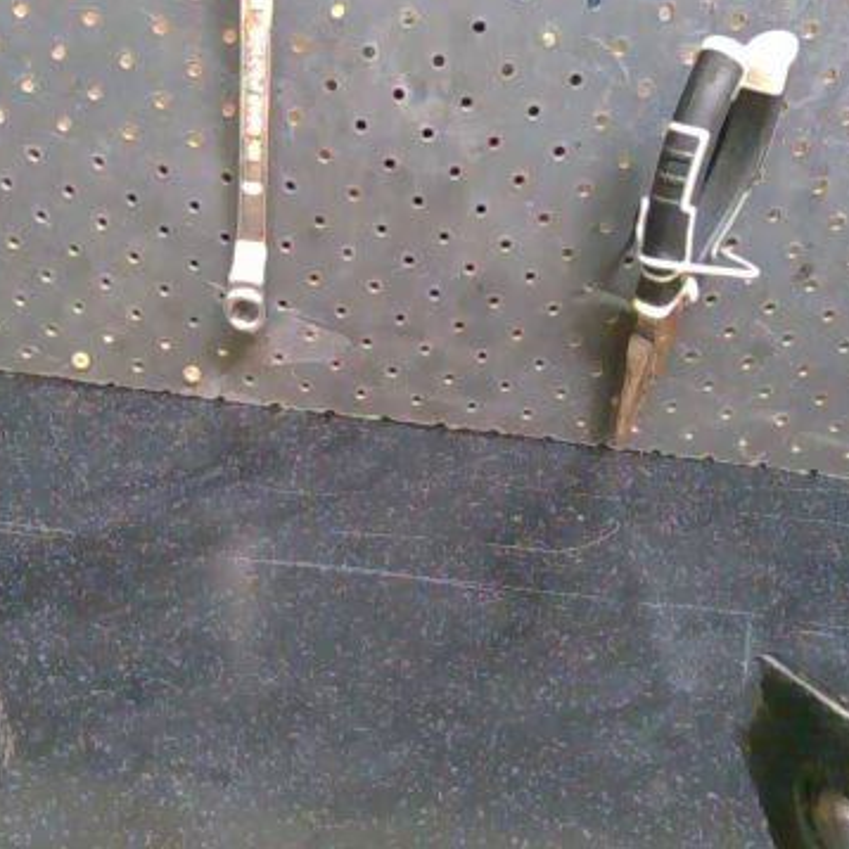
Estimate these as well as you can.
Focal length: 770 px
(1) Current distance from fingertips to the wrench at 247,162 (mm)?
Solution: roughly 244 mm
